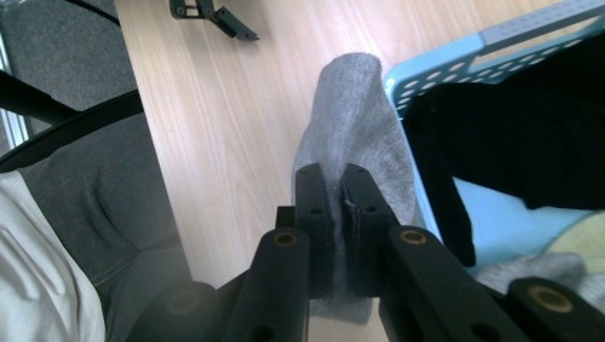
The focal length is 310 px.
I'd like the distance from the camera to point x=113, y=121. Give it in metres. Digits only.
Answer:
0.502
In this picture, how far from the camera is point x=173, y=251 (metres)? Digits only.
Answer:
0.430
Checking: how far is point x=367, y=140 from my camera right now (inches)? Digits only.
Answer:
5.1
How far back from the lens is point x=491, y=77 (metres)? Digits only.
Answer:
0.237
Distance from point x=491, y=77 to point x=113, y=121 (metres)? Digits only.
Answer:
0.525
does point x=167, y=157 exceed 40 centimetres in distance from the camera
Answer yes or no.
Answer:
no
